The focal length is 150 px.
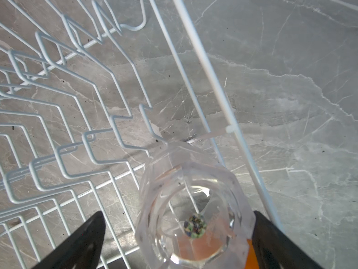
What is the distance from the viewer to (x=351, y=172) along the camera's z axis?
0.188 metres

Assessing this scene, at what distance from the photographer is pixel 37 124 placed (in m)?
0.210

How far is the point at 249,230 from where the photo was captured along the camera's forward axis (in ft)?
0.299

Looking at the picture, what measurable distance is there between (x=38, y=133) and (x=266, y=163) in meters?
0.306

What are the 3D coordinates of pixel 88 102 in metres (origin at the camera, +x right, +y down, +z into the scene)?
(-0.121, -0.041, 0.204)

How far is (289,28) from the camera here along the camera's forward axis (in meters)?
0.185

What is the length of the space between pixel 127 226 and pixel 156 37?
0.770 ft

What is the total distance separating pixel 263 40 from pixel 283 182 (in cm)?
16.5

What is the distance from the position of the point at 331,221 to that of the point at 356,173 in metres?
0.060

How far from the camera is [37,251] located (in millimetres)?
217

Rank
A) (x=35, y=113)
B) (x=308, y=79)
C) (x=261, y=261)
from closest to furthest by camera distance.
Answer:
(x=261, y=261), (x=308, y=79), (x=35, y=113)

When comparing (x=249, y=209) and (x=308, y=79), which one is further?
(x=308, y=79)

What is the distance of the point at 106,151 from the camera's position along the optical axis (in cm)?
20.5

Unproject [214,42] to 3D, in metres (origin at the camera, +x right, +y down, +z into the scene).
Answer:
(0.045, -0.108, 0.191)

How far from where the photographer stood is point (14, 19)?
206 millimetres

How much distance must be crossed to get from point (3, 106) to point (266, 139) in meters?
0.359

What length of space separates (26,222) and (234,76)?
327 mm

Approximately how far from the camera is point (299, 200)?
193mm

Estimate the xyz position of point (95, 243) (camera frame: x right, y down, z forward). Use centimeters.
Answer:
(-4.6, 5.5, 8.5)

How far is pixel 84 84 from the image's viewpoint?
0.204 meters

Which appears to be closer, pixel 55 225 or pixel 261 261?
pixel 261 261

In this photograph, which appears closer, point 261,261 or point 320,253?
point 261,261

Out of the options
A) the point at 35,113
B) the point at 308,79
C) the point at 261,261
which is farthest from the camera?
the point at 35,113
